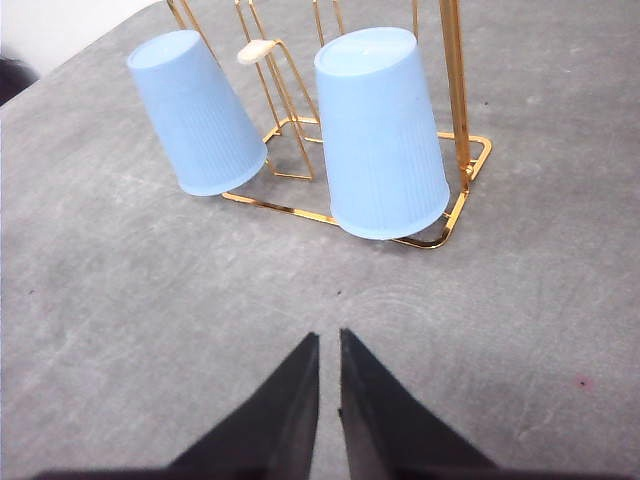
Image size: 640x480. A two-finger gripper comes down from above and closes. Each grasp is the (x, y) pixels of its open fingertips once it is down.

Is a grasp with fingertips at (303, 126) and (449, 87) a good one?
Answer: Yes

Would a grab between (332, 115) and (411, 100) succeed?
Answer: No

